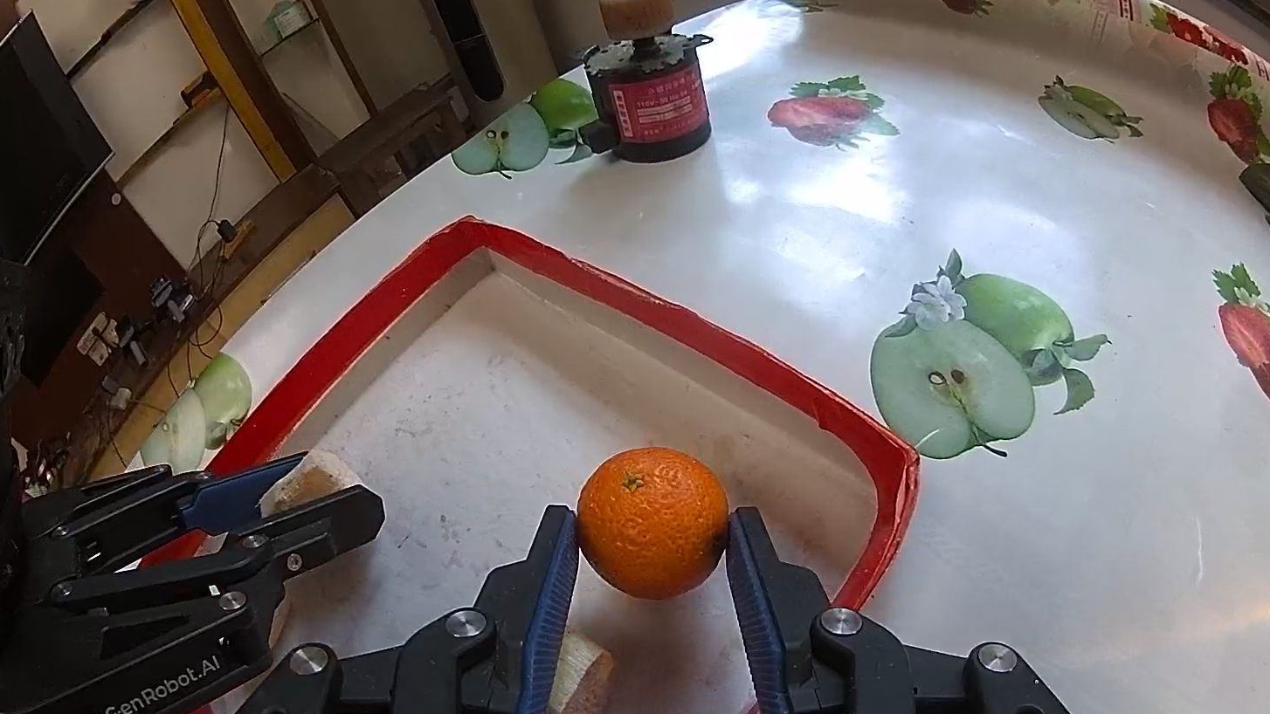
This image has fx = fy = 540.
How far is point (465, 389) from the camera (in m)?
0.198
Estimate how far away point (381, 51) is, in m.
1.502
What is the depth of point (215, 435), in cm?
21.6
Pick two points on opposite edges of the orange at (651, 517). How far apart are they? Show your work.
Physical size ≈ 3.6 cm
Edge pixels: (640, 599), (662, 447)
Apparent size = √((662 - 640)² + (599 - 447)²) = 154 px
